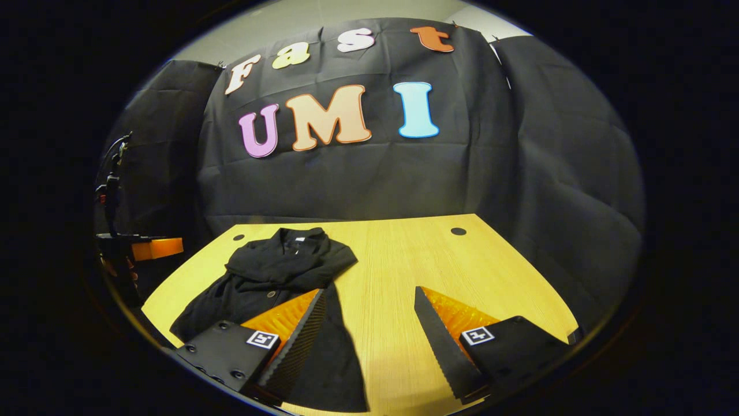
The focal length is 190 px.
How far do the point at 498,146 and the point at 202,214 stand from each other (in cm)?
193.1

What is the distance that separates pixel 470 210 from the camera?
789 mm

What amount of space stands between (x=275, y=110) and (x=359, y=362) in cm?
111.3

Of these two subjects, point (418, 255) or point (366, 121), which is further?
point (366, 121)

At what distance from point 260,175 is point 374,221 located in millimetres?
685

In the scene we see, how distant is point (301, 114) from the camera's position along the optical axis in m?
0.710

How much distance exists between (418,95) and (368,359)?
0.963 metres

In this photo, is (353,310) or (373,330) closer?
(373,330)

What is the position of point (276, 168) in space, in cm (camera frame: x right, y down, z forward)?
(-45.7, -33.3, 86.3)

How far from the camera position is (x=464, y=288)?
352 mm

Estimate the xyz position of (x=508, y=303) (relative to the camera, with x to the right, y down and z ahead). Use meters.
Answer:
(0.297, 0.182, 0.280)

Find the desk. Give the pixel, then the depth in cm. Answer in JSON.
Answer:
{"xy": [405, 259], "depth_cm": 49.0}

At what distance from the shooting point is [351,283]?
41.5 cm

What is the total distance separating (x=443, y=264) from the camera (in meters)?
0.447

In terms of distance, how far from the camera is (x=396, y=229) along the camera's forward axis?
2.195ft

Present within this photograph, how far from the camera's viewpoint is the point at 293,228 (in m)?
0.762

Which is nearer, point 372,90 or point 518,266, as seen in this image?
point 518,266

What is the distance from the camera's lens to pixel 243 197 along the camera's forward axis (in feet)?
3.163
